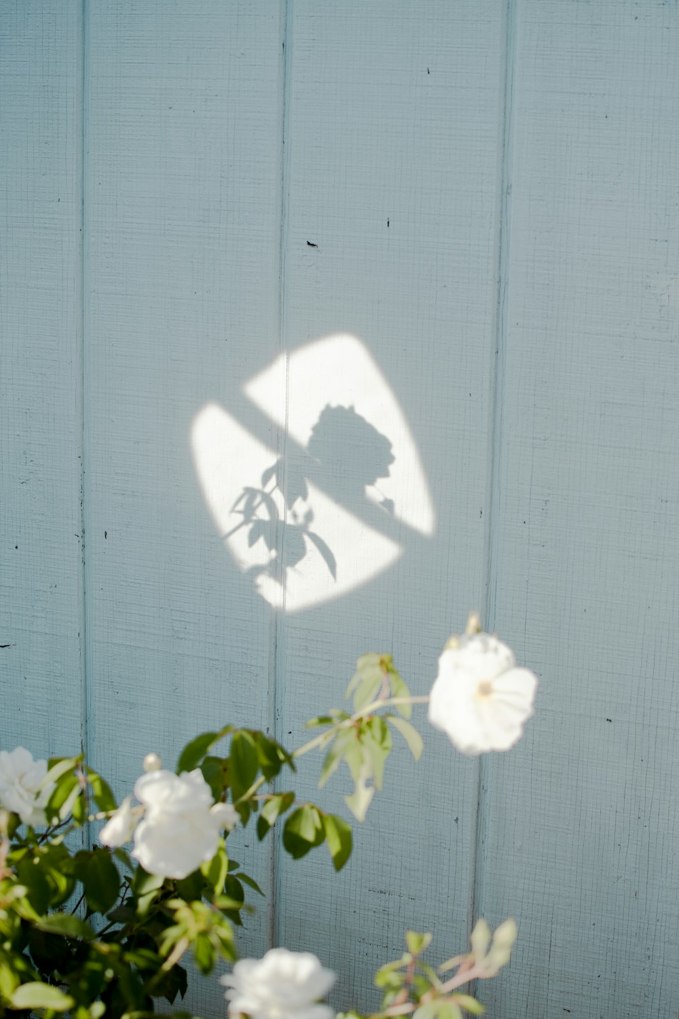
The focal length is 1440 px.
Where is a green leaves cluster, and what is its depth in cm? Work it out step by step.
Position in the image: (367, 729)
Edge pixels: (351, 812), (386, 655)
Apparent size = √((386 − 351)² + (812 − 655)²) = 161 px
Physical size ≈ 12.5 cm
Depth = focal length × physical size / apparent size = 1440 × 12.5 / 161 = 111.8 cm
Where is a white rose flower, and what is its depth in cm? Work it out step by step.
Position in the image: (481, 694)
Edge pixels: (471, 617), (487, 750)
Apparent size = √((487 − 471)² + (750 − 617)²) = 134 px
Physical size ≈ 9.8 cm
Depth = focal length × physical size / apparent size = 1440 × 9.8 / 134 = 105.3 cm
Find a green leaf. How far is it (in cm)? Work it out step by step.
Position in the image: (375, 746)
Edge pixels: (375, 715), (379, 788)
Apparent size = √((379 − 375)² + (788 − 715)²) = 73 px
Physical size ≈ 5.6 cm
Depth = focal length × physical size / apparent size = 1440 × 5.6 / 73 = 110.5 cm
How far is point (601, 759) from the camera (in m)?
1.40
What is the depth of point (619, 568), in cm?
137.4
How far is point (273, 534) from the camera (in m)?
1.48
